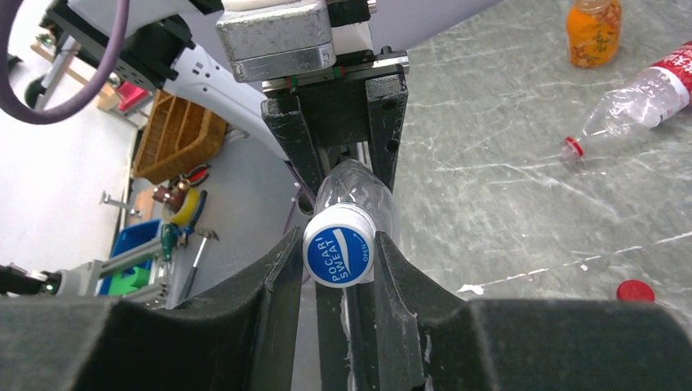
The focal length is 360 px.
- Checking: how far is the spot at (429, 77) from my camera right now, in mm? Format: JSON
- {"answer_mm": 669}
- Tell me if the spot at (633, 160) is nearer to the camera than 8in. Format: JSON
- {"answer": false}
